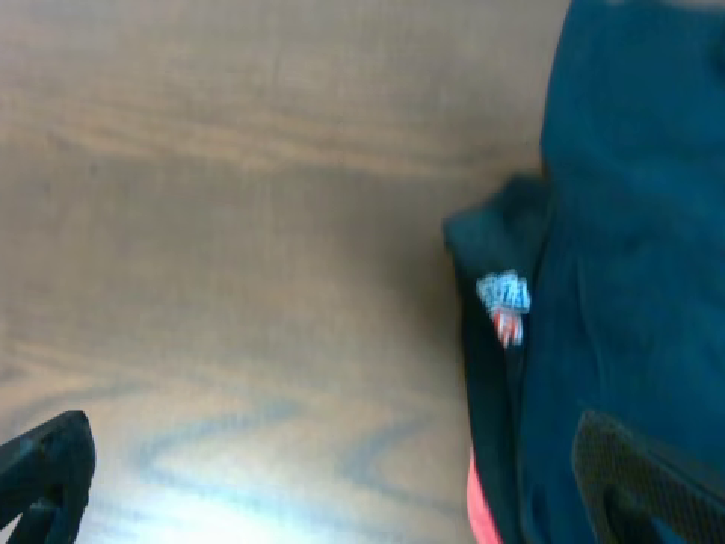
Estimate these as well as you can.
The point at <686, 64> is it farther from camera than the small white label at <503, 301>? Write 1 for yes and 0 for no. 1
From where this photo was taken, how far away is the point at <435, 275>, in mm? It's roughly 358 millimetres from the lens.
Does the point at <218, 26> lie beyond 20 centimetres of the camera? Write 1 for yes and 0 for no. 1
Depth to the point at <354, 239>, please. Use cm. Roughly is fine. Depth: 37 centimetres.
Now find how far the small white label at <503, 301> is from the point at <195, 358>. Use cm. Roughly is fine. My estimate is 21 centimetres.
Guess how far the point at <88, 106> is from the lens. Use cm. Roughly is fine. Estimated at 40 centimetres.
